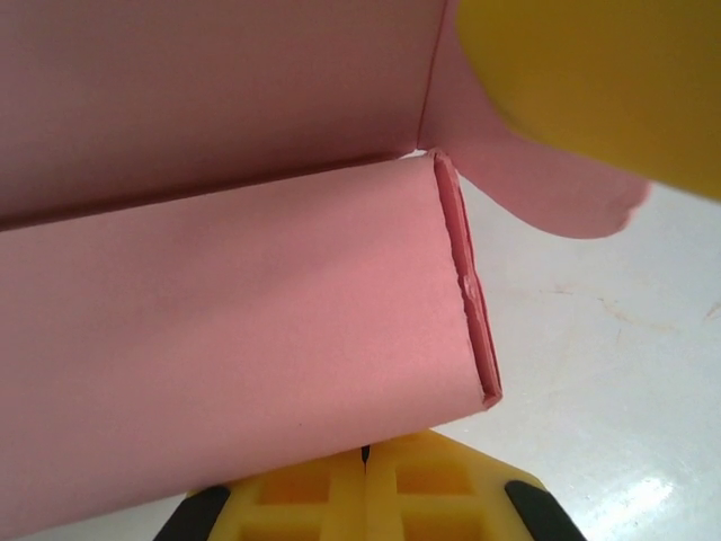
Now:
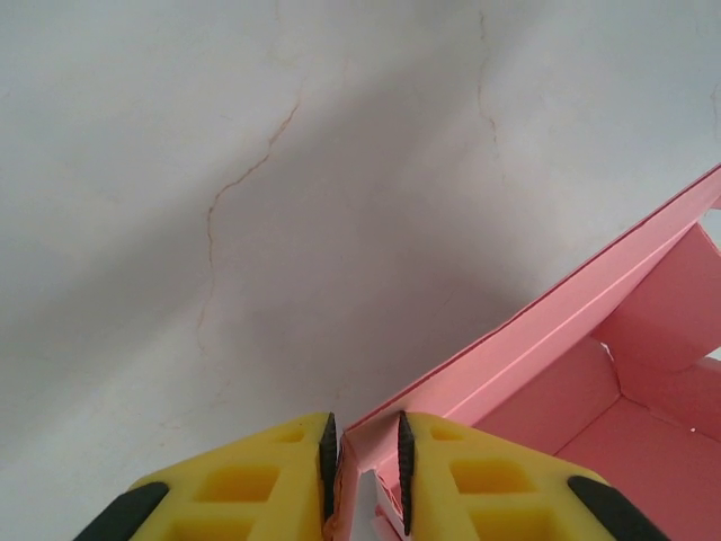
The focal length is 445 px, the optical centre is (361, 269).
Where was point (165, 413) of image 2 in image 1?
out of view
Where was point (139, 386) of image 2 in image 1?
out of view
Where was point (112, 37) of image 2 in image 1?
out of view
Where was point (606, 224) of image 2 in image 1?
[532, 277]
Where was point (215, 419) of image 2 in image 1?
out of view
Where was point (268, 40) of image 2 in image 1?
out of view
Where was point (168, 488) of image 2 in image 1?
on the gripper
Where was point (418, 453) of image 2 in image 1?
on the gripper
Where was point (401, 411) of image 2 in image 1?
on the gripper
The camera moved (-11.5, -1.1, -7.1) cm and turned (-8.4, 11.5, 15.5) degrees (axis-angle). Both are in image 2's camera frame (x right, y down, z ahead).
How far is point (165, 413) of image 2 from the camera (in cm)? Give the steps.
In image 1: out of view, so can't triangulate
Estimated depth ≈ 19.0 cm
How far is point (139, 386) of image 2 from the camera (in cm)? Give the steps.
In image 1: out of view, so can't triangulate
Estimated depth ≈ 18.9 cm
